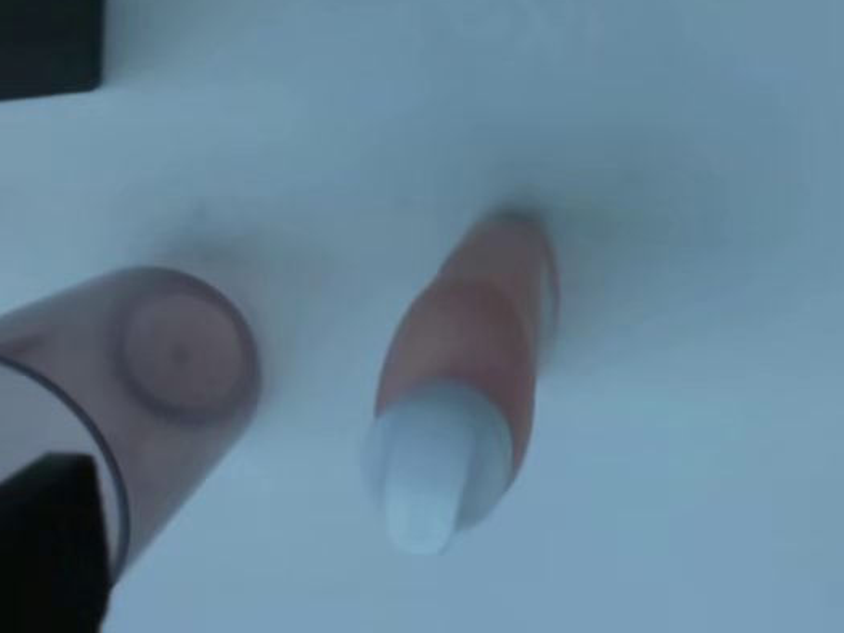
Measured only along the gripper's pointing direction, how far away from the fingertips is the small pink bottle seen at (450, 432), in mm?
Looks like 40 mm.
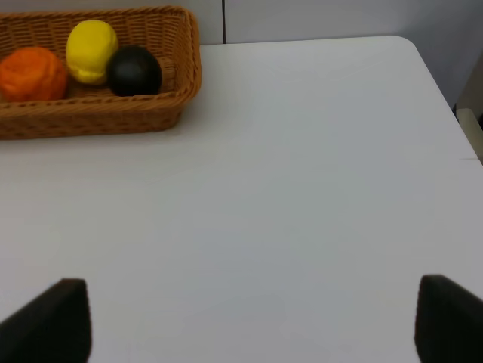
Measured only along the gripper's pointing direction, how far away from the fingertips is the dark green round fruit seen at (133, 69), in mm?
Looks like 423 mm.
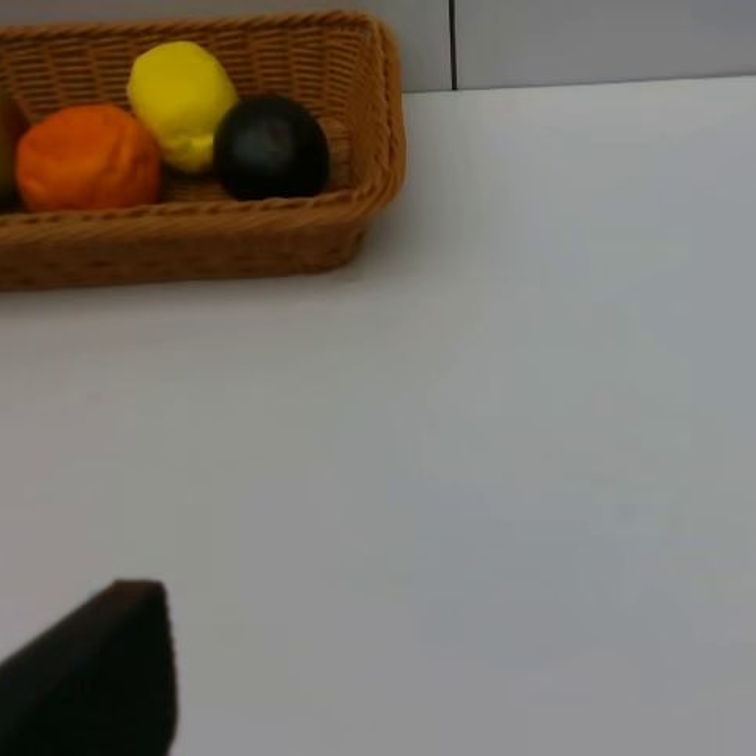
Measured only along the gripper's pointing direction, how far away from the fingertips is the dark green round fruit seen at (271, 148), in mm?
Looks like 422 mm.
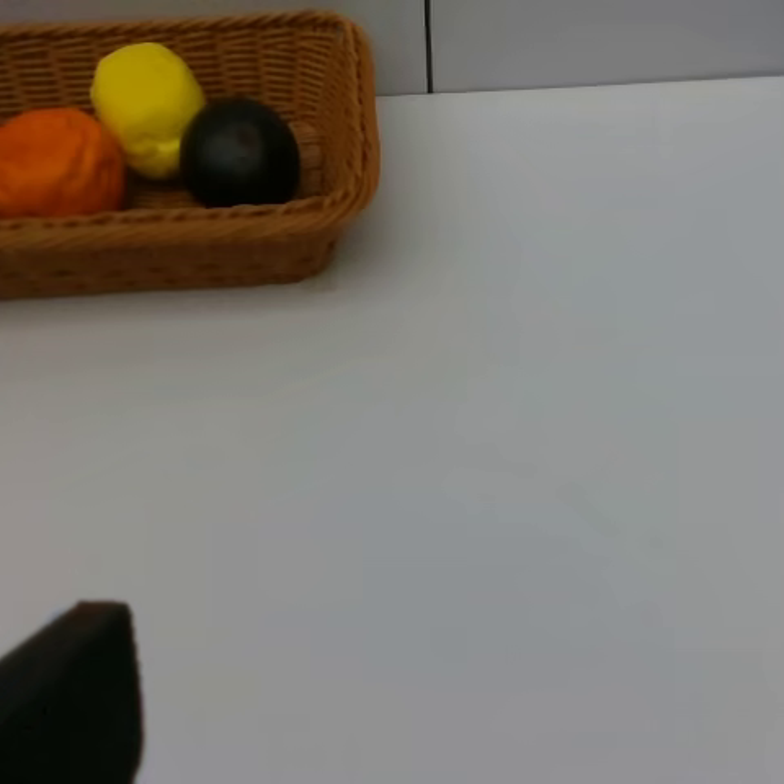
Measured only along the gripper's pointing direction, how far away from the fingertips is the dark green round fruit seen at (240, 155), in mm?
Looks like 422 mm.
